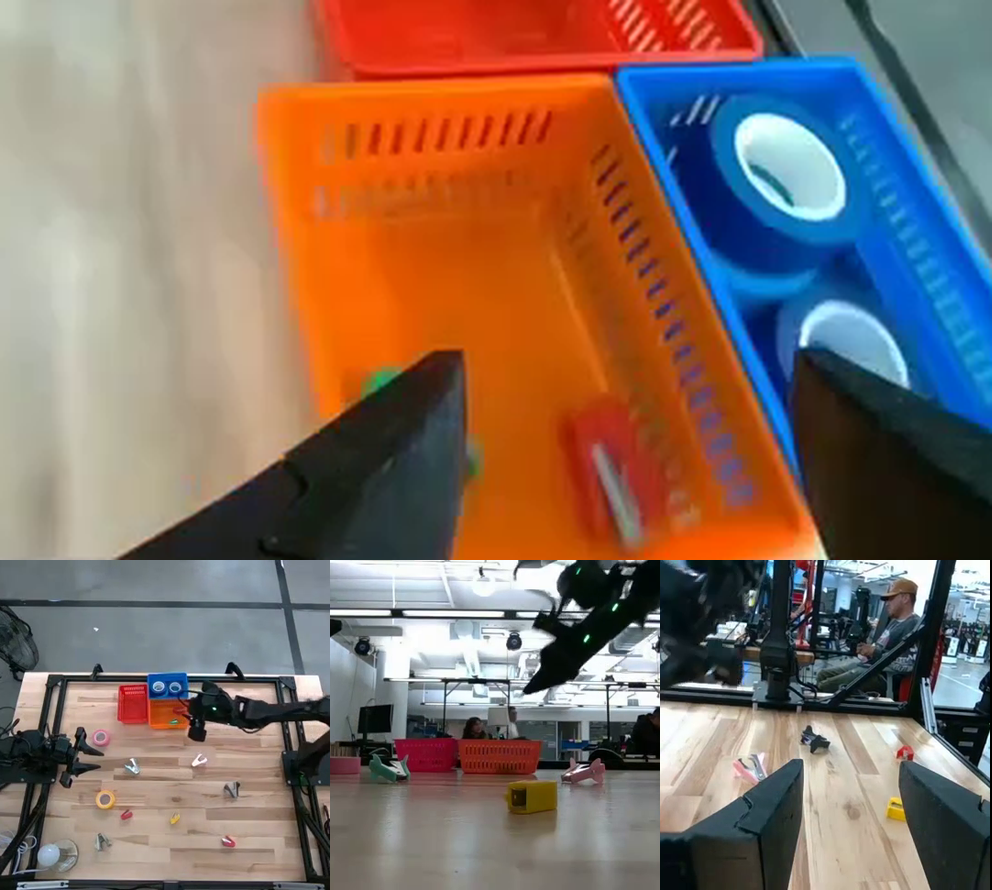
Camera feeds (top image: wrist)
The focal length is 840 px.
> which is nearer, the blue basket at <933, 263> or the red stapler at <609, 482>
The red stapler.
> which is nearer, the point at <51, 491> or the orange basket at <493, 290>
The point at <51, 491>.
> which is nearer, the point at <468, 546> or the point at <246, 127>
The point at <468, 546>.
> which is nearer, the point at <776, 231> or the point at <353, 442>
The point at <353, 442>.
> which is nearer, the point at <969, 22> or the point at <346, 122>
The point at <346, 122>.
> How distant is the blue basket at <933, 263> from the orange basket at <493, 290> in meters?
0.156 m.
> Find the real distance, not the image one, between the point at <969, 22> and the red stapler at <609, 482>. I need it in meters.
2.331 m.
